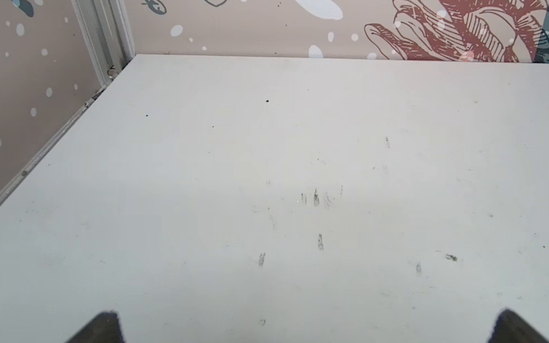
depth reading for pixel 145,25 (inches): 19
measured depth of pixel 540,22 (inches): 16
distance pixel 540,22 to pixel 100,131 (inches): 20
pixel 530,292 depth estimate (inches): 9
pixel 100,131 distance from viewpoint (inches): 14
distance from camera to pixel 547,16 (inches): 16
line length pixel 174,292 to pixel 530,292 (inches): 8
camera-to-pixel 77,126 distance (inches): 14
